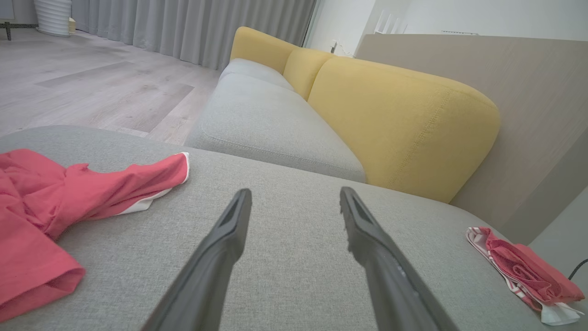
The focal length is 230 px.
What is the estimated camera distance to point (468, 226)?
20.60 inches

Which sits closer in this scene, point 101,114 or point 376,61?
point 101,114

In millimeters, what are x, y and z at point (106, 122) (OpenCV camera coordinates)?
(-940, -264, 1095)

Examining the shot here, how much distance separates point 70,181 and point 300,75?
1.892 meters

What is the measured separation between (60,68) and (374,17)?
230.1 cm

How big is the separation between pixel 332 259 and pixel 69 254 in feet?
0.824

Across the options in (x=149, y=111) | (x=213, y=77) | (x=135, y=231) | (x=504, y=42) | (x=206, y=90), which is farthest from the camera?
(x=213, y=77)

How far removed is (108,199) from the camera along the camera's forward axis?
210mm

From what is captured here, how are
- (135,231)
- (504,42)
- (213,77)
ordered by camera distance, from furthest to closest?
(213,77)
(504,42)
(135,231)

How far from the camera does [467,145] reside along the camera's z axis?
66.5 cm

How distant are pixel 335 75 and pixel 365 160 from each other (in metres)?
0.673

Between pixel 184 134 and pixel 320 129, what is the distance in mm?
827

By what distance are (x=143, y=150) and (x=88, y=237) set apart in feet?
0.649

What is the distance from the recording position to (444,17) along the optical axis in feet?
4.412

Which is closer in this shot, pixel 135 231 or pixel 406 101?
pixel 135 231

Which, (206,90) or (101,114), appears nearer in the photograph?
(101,114)

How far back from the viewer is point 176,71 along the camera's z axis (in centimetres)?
253.3

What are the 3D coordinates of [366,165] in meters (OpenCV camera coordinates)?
(0.265, -0.038, 0.819)

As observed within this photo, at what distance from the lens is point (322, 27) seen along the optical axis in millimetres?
2635

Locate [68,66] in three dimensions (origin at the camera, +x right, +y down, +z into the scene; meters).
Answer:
(-1.677, -0.812, 1.574)

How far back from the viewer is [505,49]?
0.737m

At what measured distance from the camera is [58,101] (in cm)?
111.6

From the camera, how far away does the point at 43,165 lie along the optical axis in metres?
0.230
